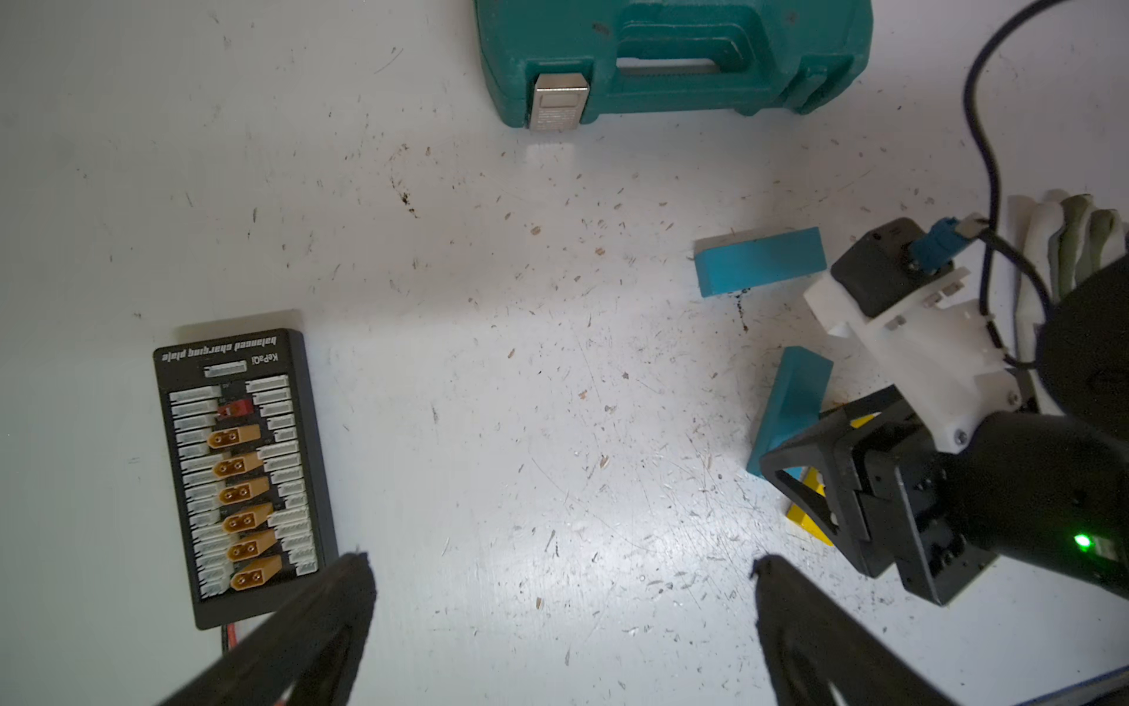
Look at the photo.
Distance of the black charging board @ (x=233, y=386) from the lens? (Unit: inches)
8.6 in

Checking: how far is the blue block @ (x=766, y=260) from my camera right now? (Unit: inches)
10.8 in

length the blue block @ (x=766, y=260) please
(Unit: inches)
3.7 in

In three-dimensional space, how far apart are the black charging board @ (x=233, y=386) and the blue block @ (x=766, y=260)? (Unit: inches)
13.3 in

